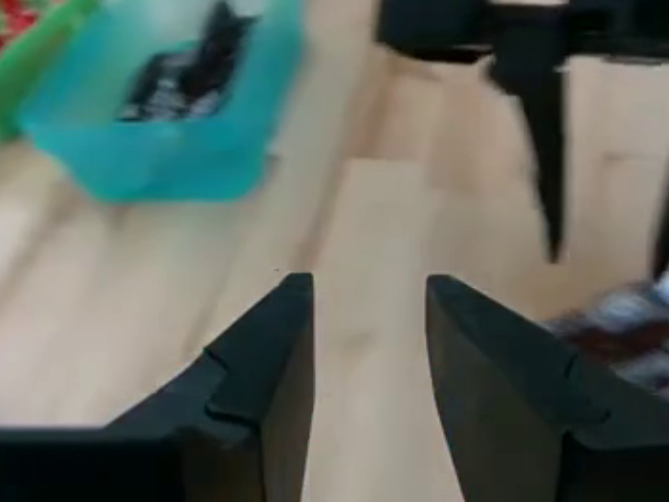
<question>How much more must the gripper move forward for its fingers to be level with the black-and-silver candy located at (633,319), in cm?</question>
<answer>11.9 cm.</answer>
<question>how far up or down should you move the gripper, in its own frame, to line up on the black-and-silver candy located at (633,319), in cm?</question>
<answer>Down: 7.7 cm.</answer>
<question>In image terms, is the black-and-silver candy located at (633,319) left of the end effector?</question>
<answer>No.</answer>
